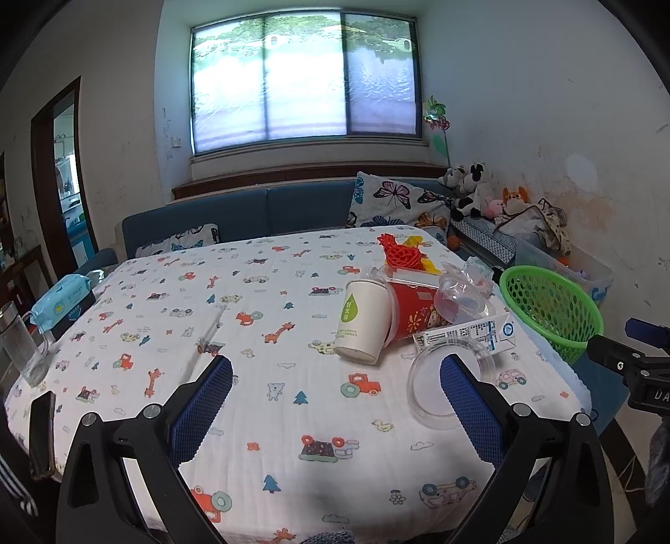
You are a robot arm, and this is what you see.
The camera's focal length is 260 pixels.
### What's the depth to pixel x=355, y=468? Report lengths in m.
It's 0.190 metres away.

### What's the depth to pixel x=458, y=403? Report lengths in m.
It's 0.090 metres away.

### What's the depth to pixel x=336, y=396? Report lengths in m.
It's 0.264 metres away.

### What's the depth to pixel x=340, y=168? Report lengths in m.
It's 1.613 metres away.

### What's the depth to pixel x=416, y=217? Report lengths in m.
It's 1.334 metres away.

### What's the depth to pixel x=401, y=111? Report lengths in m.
It's 1.871 metres away.

